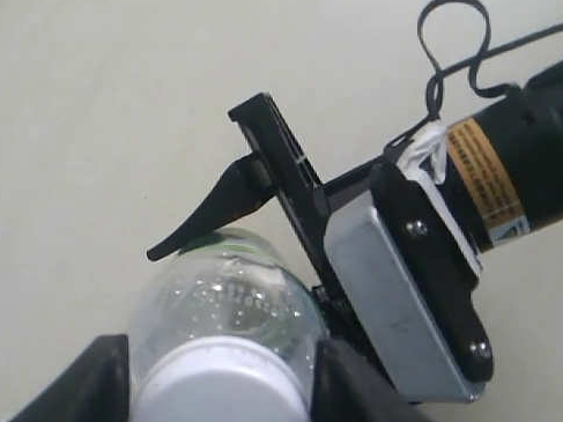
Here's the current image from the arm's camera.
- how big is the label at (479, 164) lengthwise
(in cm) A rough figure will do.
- Approximately 5 centimeters.
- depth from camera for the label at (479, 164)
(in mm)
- Approximately 237 millimeters.
